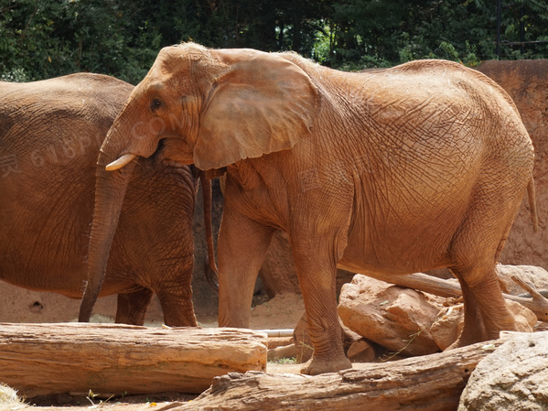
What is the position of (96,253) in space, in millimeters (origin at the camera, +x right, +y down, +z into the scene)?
(-1275, 342, 12553)

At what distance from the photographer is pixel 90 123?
545 inches

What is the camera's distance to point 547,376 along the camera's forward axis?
773cm

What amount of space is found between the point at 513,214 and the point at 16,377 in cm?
505

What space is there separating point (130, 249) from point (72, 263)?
1.85 feet

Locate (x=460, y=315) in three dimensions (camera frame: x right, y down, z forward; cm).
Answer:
(161, 95, 1507)

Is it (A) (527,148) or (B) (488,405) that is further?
(A) (527,148)

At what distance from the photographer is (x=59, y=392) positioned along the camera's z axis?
1102cm

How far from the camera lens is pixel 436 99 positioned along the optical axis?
13.5 metres

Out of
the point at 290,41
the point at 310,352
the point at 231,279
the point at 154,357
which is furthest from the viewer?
the point at 290,41

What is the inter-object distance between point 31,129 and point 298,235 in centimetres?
272

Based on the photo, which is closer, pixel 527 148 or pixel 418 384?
pixel 418 384

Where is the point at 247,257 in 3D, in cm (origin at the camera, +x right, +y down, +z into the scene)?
(-20, 39, 1314)

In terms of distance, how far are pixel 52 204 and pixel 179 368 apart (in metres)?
3.49

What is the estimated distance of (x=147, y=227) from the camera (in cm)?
1380

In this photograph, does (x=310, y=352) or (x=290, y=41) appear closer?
(x=310, y=352)

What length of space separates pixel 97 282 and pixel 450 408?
450 cm

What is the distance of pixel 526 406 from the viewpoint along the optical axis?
756 centimetres

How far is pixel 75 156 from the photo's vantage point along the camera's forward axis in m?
13.8

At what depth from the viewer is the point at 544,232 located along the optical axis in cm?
2134

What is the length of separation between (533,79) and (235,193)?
29.0 feet

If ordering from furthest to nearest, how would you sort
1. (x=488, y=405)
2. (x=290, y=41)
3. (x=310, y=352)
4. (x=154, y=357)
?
1. (x=290, y=41)
2. (x=310, y=352)
3. (x=154, y=357)
4. (x=488, y=405)

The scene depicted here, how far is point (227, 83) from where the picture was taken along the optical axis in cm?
1234
